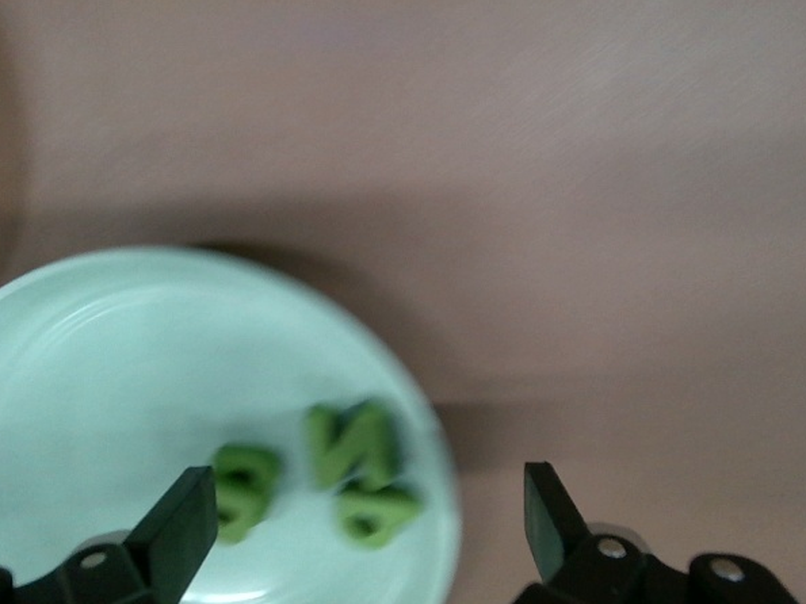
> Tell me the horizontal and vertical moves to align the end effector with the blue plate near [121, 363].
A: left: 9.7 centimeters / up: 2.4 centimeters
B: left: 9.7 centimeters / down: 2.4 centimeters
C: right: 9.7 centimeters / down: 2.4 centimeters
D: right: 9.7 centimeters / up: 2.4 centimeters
A
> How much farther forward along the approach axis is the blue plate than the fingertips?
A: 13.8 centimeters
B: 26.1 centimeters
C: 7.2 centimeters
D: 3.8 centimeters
D
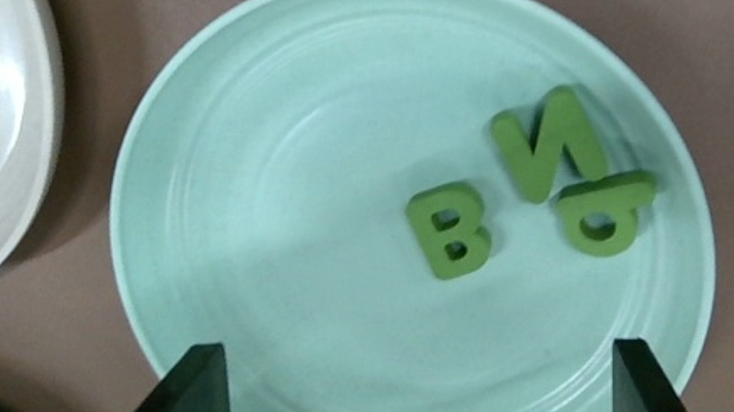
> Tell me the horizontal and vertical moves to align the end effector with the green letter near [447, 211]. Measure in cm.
Right: 0.6 centimeters / up: 1.8 centimeters.
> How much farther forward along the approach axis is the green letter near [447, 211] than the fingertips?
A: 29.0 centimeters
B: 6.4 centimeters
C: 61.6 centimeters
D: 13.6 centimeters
B
